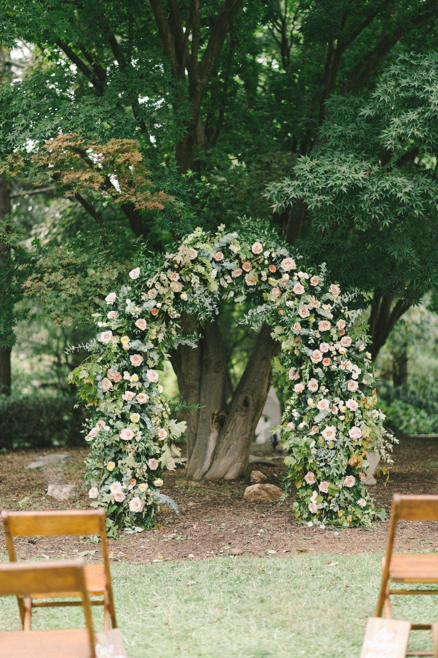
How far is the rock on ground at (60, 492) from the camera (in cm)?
739.5
